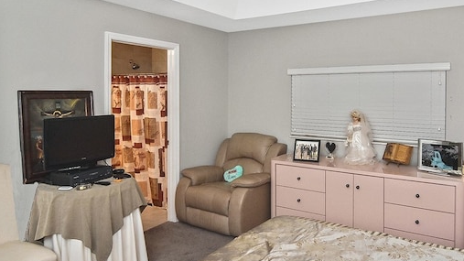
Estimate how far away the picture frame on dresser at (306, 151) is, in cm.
389.5
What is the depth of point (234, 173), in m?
4.25
